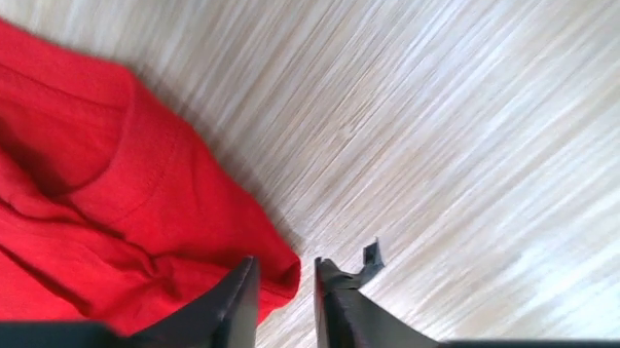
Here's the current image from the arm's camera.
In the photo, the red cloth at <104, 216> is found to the left of the gripper.
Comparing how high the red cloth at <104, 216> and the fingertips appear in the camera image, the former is higher.
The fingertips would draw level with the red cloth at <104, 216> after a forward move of 0.9 in.
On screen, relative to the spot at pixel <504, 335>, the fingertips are higher.
